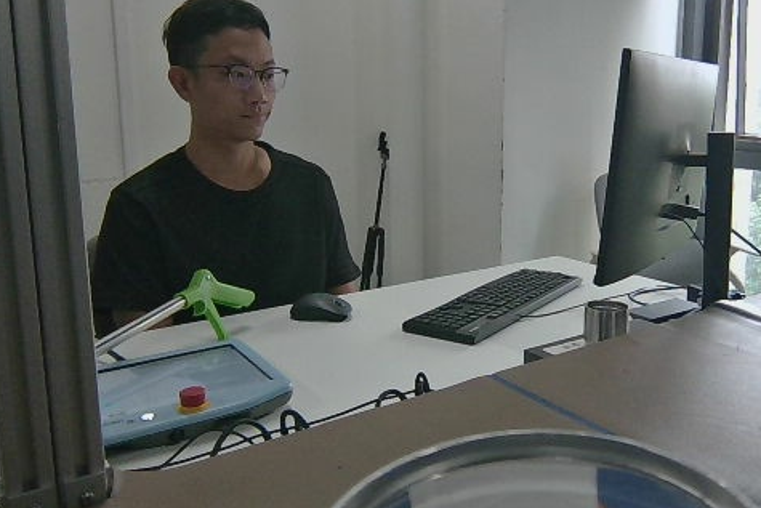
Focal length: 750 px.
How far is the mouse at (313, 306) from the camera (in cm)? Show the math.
True span ≈ 10.1 cm
Edge pixels: (292, 305), (351, 308)
Span in the image = √((351 - 292)² + (308 - 305)²) = 59 px
Distance from the camera = focal length · true span / span in the image = 750 · 10.1 / 59 = 128.4 cm
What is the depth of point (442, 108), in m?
2.594
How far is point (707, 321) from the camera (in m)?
0.976
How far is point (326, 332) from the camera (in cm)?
122.8
